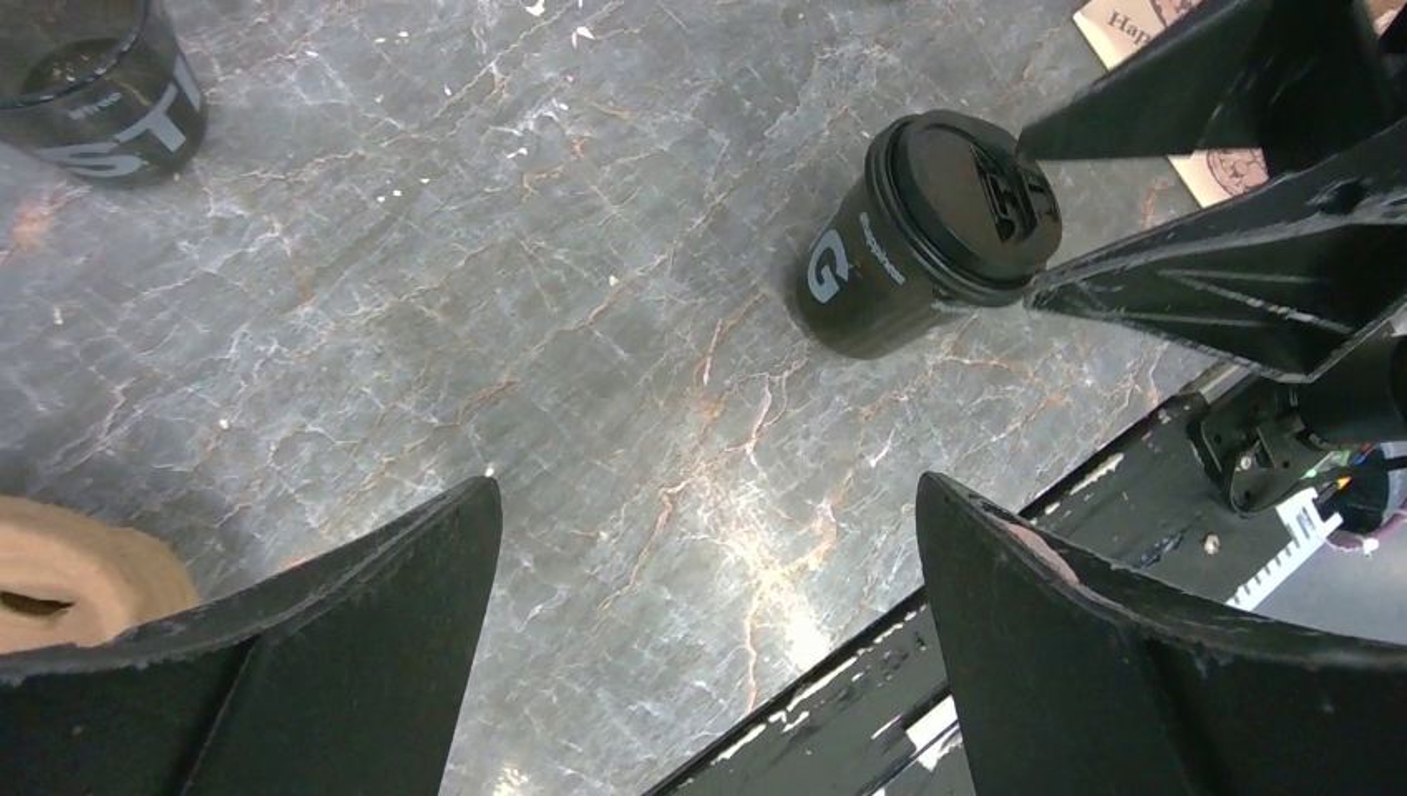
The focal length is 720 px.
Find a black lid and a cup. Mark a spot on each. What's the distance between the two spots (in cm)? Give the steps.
Black lid: at (974, 191), depth: about 27.5 cm
Cup: at (939, 239), depth: about 26.8 cm
Offset in the image plane: about 2.6 cm
Depth offset = 27.5 - 26.8 = 0.7 cm
Distance = sqrt(offset in the image plane^2 + depth offset^2) = sqrt(2.6^2 + 0.7^2) = 2.7 cm
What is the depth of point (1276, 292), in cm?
19.2
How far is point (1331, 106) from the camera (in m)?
0.207
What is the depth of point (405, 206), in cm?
32.3
